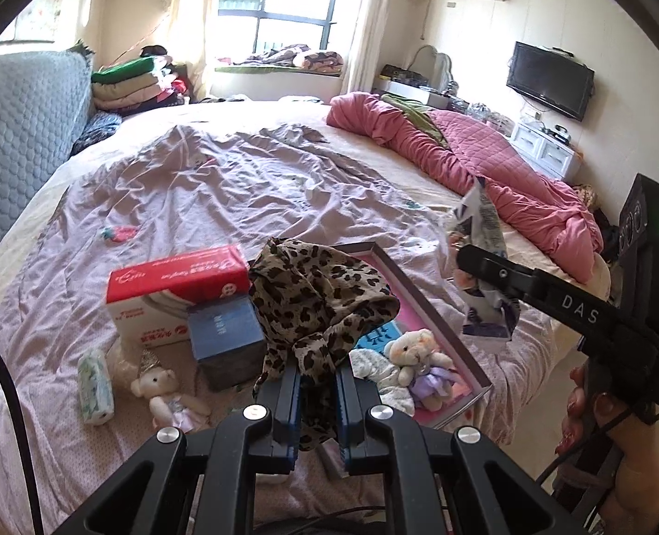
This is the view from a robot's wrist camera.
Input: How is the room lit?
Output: Bright daylight comes through the window at the back, leaving it washed out.
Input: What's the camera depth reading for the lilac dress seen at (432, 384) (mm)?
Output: approximately 279 millimetres
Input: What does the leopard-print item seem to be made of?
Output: Soft fabric
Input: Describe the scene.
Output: A gripper holds a bunched leopard-print cloth above a bed with a rumpled lilac cover. Boxes, small plush toys and packets lie on the bed, with a pink quilt at its far side. Behind it are a window, folded fabrics and a wall-mounted TV.
